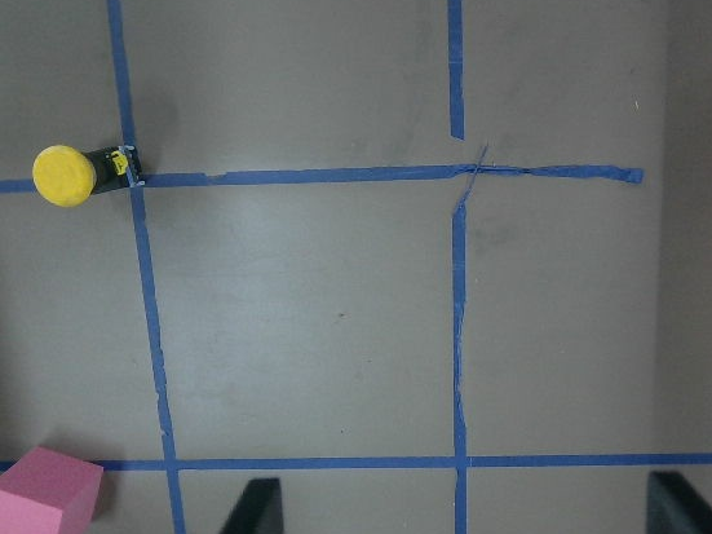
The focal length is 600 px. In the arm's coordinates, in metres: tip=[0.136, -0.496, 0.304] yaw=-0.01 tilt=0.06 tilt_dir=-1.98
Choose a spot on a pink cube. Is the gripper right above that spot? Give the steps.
Pink cube: at (49, 489)
Spot straight below the gripper: (444, 283)
Error right in the image: about -0.307 m
Error up in the image: about -0.152 m
Image right, in the arm's axes = (cos(yaw), sin(yaw)) = (cos(-0.01), sin(-0.01)) = (1.000, -0.010)
Image up, in the arm's axes = (-sin(yaw), cos(yaw)) = (0.010, 1.000)
Move = error right * image right + error up * image up = -0.307 * (1.000, -0.010) + (-0.152) * (0.010, 1.000) = (-0.309, -0.149) m
New position = tip + move = (0.136, -0.496) + (-0.309, -0.149) = (-0.173, -0.645) m
Distance to move = sqrt((-0.309)^2 + (-0.149)^2) = 0.343 m
Lined up (within 0.02 m)? 0.343 >= 0.02, so no
